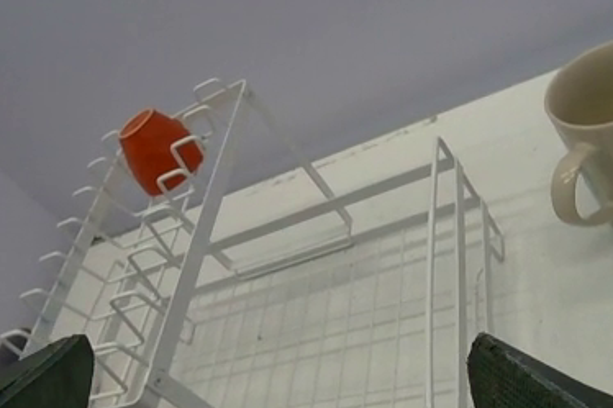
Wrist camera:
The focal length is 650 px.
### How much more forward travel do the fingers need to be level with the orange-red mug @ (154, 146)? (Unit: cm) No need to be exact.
32

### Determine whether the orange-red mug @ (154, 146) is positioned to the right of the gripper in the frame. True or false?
False.

